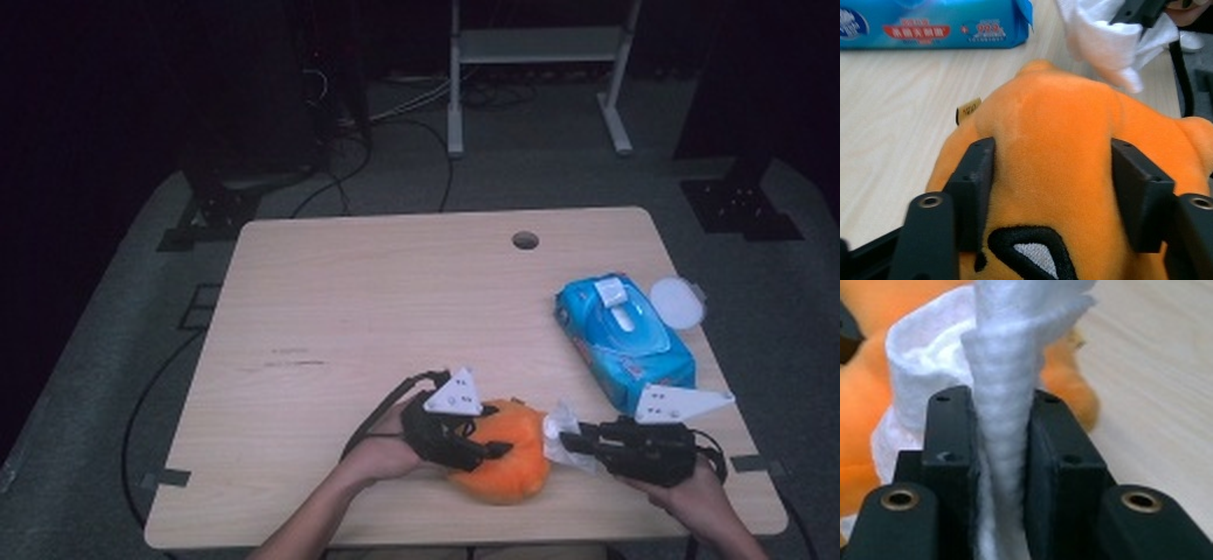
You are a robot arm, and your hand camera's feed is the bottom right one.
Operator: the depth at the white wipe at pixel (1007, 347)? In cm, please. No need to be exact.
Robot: 9 centimeters.
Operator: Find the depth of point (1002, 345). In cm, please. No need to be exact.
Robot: 9 centimeters.
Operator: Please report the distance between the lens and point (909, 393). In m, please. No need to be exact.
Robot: 0.10 meters.
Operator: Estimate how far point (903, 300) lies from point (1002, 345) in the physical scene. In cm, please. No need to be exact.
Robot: 7 centimeters.
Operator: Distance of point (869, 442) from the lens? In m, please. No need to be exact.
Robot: 0.12 meters.
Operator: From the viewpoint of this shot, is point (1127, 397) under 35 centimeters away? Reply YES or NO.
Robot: YES.
